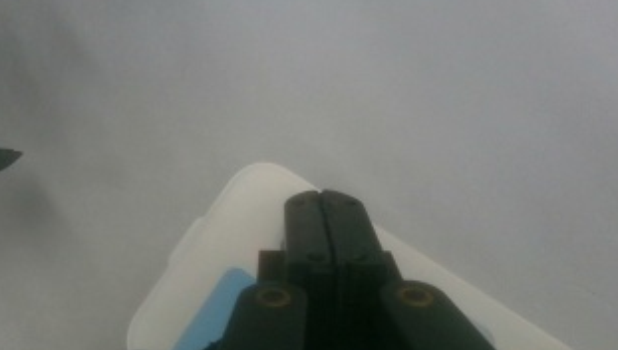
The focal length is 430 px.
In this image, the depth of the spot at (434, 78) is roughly 17 cm.
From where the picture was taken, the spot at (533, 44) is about 17 cm away.
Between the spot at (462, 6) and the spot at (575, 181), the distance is 8 cm.
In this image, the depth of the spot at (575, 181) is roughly 16 cm.
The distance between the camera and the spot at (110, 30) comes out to 17 cm.
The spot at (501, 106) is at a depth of 16 cm.
